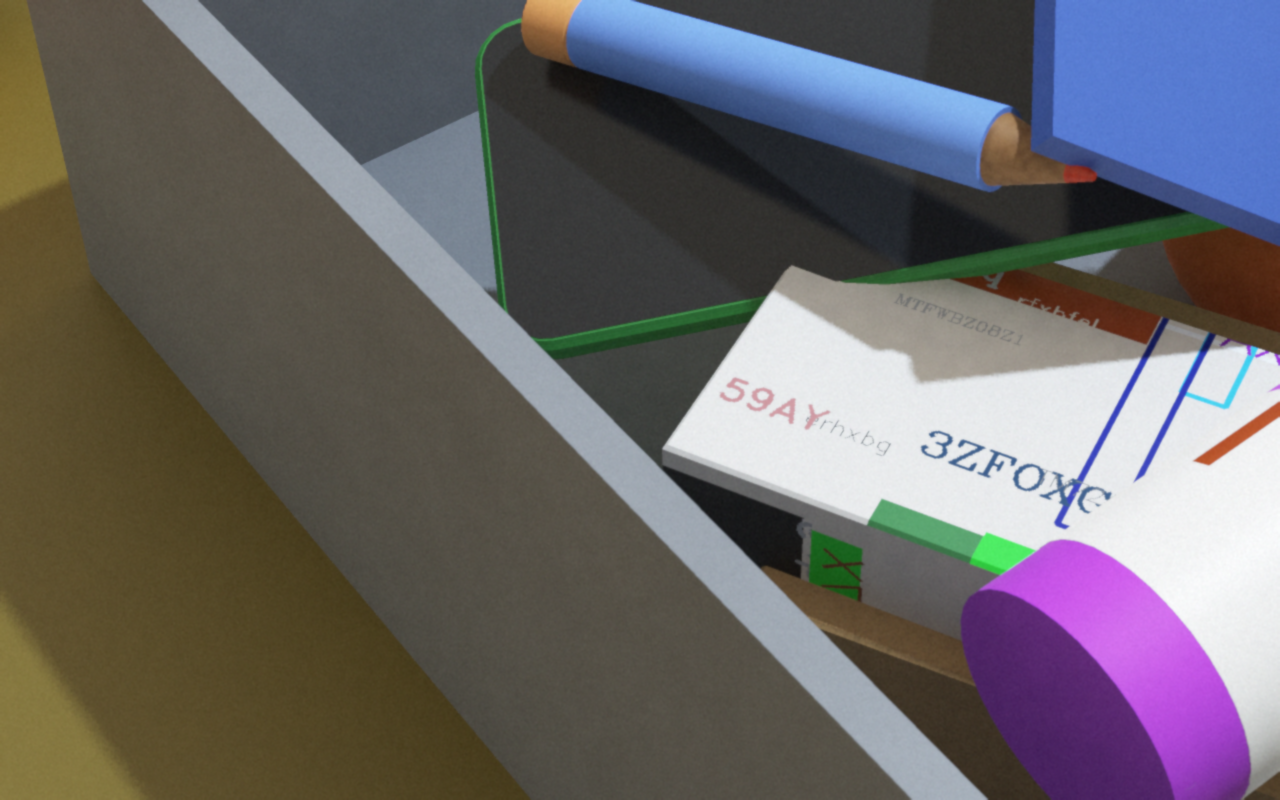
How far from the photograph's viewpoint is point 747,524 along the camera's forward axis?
1.536 feet

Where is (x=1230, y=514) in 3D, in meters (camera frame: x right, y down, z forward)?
(0.091, 0.018, 0.389)

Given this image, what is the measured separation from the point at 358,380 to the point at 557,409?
0.256 ft

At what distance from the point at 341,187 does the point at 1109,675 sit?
0.156 m

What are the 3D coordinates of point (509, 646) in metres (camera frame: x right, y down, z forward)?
(-0.024, 0.045, 0.461)

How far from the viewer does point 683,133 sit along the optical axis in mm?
513

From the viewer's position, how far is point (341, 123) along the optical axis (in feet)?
1.983

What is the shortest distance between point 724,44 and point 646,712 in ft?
0.459

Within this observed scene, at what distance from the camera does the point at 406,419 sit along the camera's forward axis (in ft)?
1.486

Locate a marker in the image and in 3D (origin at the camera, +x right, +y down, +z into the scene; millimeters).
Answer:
(796, 91), at (30, -58, 476)

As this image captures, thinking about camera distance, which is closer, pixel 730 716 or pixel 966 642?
pixel 730 716

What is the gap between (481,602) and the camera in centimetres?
46.4

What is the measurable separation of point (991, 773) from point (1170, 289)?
158 mm

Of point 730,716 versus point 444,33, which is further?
point 444,33

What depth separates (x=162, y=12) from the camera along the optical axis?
0.470 meters

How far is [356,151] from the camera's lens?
2.011 feet

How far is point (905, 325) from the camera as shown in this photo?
1.592 feet

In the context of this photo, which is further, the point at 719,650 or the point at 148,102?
the point at 148,102
